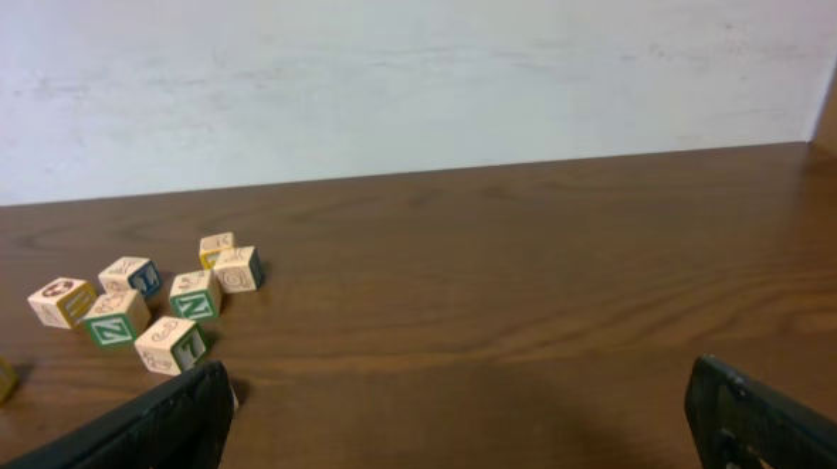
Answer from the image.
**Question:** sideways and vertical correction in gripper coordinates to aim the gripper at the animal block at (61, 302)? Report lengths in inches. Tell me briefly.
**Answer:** The gripper should go 12.3 in left and 5.3 in down.

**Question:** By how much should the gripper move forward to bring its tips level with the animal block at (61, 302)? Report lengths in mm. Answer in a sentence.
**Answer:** In the gripper's forward direction, the gap from the tips to the animal block at (61, 302) measures 235 mm.

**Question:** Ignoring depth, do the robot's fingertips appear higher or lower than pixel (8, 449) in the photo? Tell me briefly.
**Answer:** In the photo, the robot's fingertips appear higher than pixel (8, 449).

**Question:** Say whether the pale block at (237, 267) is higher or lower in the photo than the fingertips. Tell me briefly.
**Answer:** The pale block at (237, 267) is higher in the photo.

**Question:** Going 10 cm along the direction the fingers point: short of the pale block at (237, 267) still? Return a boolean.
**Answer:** True

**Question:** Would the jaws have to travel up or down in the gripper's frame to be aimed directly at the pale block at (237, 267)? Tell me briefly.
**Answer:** You'd move down.

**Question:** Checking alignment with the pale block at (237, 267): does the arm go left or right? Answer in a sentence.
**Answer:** The pale block at (237, 267) is positioned to the gripper's left.

